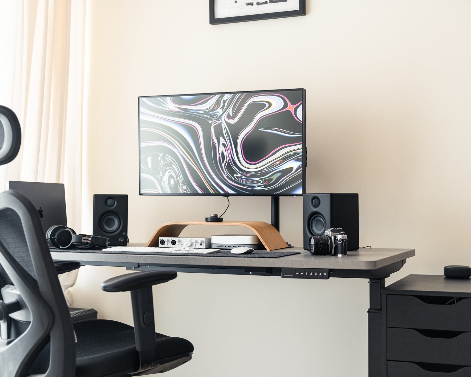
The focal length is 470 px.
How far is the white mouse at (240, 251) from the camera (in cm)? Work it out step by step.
Opposite edges: (230, 250), (254, 250)
True size parallel to the image plane ≈ 8.5 cm
Size in the image = 254 − 230 = 24 px
Distance = focal length × true size / size in the image = 470 × 8.5 / 24 = 166.5 cm
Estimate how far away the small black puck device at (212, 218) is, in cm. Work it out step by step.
Opposite edges: (204, 218), (222, 218)
True size parallel to the image plane ≈ 7.8 cm
Size in the image = 222 − 204 = 18 px
Distance = focal length × true size / size in the image = 470 × 7.8 / 18 = 203.7 cm
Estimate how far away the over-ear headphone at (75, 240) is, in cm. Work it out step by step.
Opposite edges: (45, 235), (108, 242)
True size parallel to the image plane ≈ 26.1 cm
Size in the image = √((108 − 45)² + (242 − 235)²) = 63 px
Distance = focal length × true size / size in the image = 470 × 26.1 / 63 = 194.7 cm
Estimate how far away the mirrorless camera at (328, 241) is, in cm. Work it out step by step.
Opposite edges: (308, 241), (347, 241)
True size parallel to the image plane ≈ 13.6 cm
Size in the image = 347 − 308 = 39 px
Distance = focal length × true size / size in the image = 470 × 13.6 / 39 = 163.9 cm
